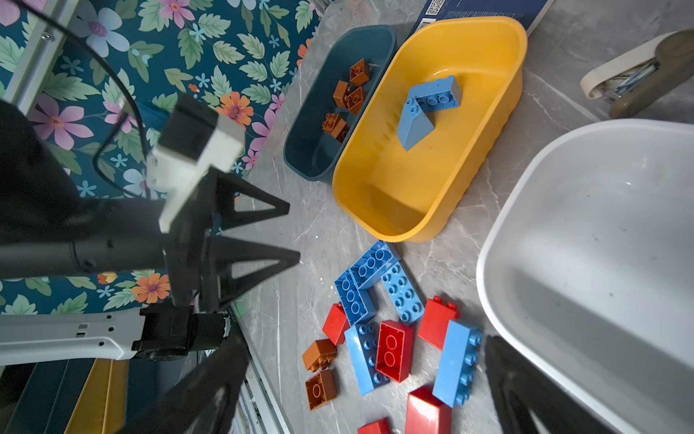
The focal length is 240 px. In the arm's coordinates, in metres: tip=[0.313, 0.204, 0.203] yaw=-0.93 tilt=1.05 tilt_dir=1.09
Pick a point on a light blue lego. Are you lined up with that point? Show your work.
Light blue lego: at (463, 336)
Spot straight below the gripper: (472, 342)
Gap right in the picture ≈ -0.006 m
Gap up in the picture ≈ 0.005 m
Picture right, in the arm's axes = (cos(yaw), sin(yaw)) = (cos(-0.93), sin(-0.93)) = (0.598, -0.802)
Picture up, in the arm's axes = (-sin(yaw), cos(yaw)) = (0.802, 0.598)
Move = gap right × picture right + gap up × picture up = -0.006 × (0.598, -0.802) + 0.005 × (0.802, 0.598) = (0.000, 0.008) m
Goal = tip + move = (0.313, 0.204) + (0.000, 0.008) = (0.313, 0.212) m
Distance to move = √(0.000² + 0.008²) = 0.008 m
Lined up (within 0.02 m)? 0.008 < 0.02, so yes
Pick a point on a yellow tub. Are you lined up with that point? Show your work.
Yellow tub: at (398, 188)
Spot straight below the gripper: (472, 342)
Gap right in the picture ≈ -0.068 m
Gap up in the picture ≈ 0.174 m
Picture right, in the arm's axes = (cos(yaw), sin(yaw)) = (cos(-0.93), sin(-0.93)) = (0.598, -0.802)
Picture up, in the arm's axes = (-sin(yaw), cos(yaw)) = (0.802, 0.598)
Move = gap right × picture right + gap up × picture up = -0.068 × (0.598, -0.802) + 0.174 × (0.802, 0.598) = (0.099, 0.159) m
Goal = tip + move = (0.313, 0.204) + (0.099, 0.159) = (0.412, 0.363) m
Distance to move = √(0.099² + 0.159²) = 0.187 m
Lined up (within 0.02 m)? 0.187 ≥ 0.02, so no
